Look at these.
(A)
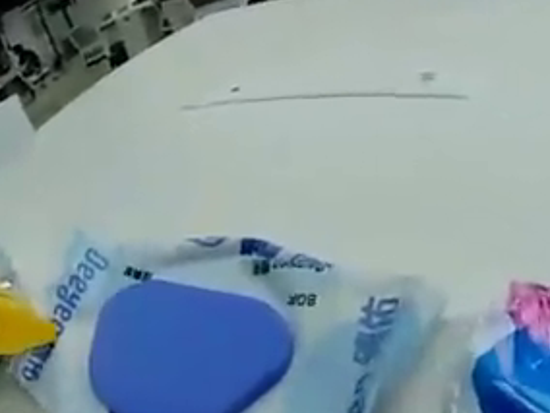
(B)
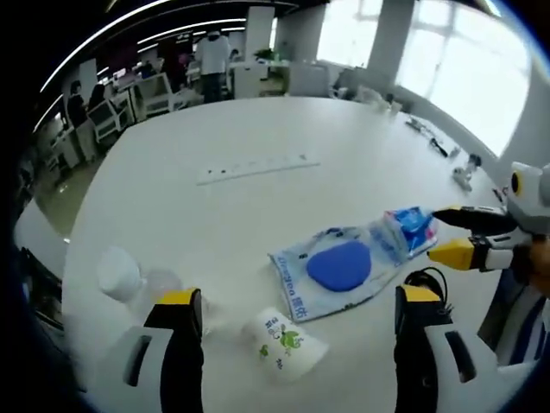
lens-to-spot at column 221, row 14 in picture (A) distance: 38 in
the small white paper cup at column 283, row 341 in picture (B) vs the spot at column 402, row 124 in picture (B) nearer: The small white paper cup at column 283, row 341 in picture (B)
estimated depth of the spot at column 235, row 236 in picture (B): 12 in
